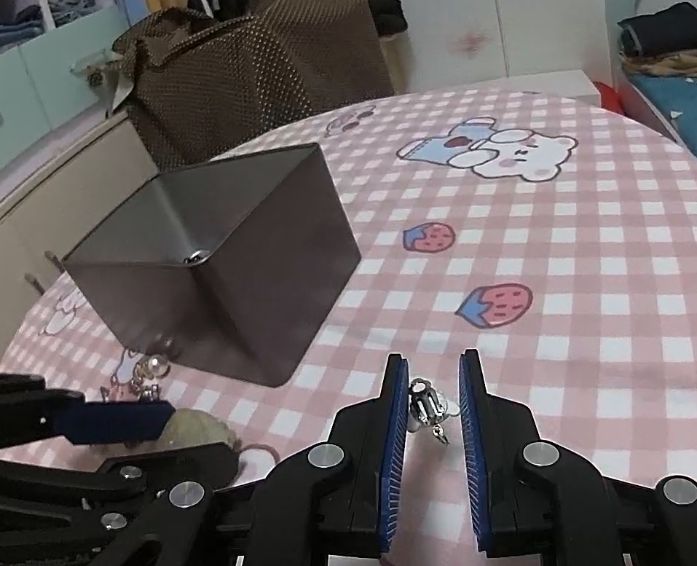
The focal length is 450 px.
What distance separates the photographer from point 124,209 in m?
0.267

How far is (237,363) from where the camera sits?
19.4 cm

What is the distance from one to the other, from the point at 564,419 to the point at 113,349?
26.6cm

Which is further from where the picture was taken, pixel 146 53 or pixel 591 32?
pixel 591 32

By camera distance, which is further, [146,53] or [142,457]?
[146,53]

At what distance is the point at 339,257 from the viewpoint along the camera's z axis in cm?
23.0

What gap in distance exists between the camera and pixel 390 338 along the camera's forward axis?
19.5 cm

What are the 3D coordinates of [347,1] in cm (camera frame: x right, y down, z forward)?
(-3.1, -73.6, 102.6)

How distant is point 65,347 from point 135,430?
0.174m

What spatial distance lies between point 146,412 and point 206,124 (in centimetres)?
93.4

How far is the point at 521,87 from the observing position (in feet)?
4.224

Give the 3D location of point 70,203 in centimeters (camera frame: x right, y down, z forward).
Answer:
(-62.6, -16.2, 85.1)

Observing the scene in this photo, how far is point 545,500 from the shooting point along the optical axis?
0.209ft

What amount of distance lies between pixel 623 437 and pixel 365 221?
0.647 feet

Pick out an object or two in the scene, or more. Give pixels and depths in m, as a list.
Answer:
- small silver earring (427,405): 0.124 m

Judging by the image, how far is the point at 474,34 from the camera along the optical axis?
1349mm

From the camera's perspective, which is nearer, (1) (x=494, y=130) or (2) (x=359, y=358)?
(2) (x=359, y=358)

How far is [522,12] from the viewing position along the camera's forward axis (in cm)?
124.2
